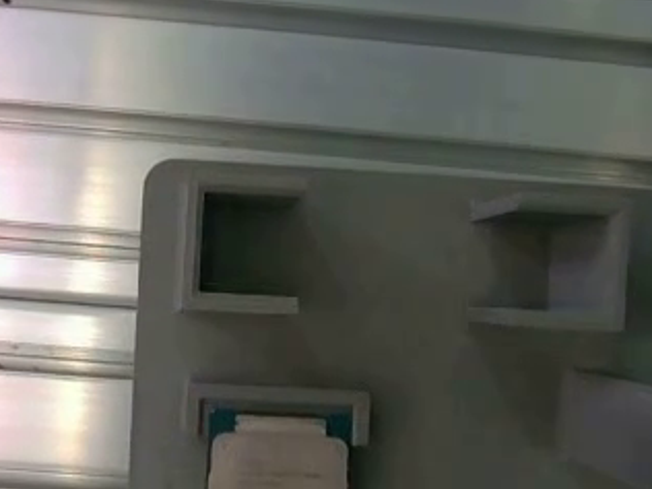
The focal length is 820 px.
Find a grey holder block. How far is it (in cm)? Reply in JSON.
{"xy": [558, 250], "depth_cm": 26.2}
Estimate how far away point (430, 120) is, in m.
0.272
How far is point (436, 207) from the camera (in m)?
0.266
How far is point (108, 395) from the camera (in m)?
0.272
